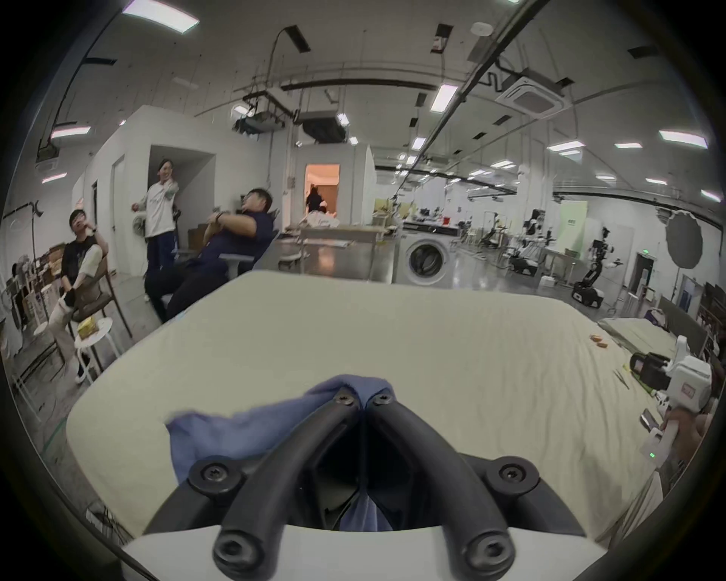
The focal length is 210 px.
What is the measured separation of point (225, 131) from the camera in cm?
364.1

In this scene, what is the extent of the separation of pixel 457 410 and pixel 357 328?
388 mm

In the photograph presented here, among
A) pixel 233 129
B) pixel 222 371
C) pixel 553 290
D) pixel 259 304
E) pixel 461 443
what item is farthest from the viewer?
pixel 233 129

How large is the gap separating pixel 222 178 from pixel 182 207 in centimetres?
148.0

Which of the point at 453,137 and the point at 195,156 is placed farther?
the point at 453,137

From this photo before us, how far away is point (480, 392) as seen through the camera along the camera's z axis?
0.420 meters

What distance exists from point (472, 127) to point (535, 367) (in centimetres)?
981.6

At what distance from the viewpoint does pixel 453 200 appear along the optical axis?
280.37 inches

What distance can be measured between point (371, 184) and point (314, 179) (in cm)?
204.0

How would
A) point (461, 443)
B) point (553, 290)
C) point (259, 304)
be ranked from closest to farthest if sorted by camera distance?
point (461, 443)
point (259, 304)
point (553, 290)

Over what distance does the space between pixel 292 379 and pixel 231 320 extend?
1.170 ft

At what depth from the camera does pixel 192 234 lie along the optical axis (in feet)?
13.601

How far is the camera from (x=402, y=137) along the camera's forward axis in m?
7.069

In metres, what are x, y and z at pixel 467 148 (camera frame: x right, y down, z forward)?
(4.270, -5.877, 6.915)

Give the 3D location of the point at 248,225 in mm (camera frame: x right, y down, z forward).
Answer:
(-750, -426, 1225)

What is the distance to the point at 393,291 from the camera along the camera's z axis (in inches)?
38.74

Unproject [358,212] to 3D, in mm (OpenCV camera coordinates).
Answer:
(-174, -2549, 6638)

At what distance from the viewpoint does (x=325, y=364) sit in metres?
0.502

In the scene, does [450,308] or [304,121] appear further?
[304,121]

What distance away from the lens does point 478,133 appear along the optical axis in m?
6.447

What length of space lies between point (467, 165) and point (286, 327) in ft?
30.225

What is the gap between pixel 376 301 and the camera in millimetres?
875
